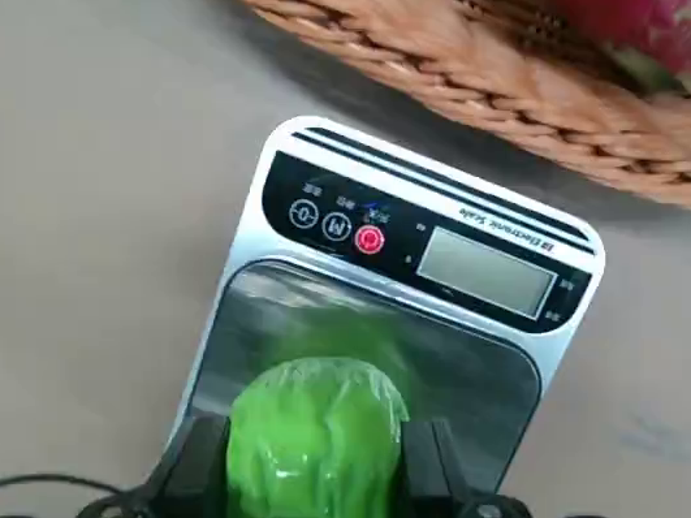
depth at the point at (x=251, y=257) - 8.3 in
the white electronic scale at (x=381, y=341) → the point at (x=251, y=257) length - 2.6 in
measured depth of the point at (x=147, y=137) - 9.0 in
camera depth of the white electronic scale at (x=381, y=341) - 8.4 in
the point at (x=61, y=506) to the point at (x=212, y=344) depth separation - 1.8 in
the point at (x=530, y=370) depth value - 8.2 in
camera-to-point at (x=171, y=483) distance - 4.2 in
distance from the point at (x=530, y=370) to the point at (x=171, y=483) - 6.1 in
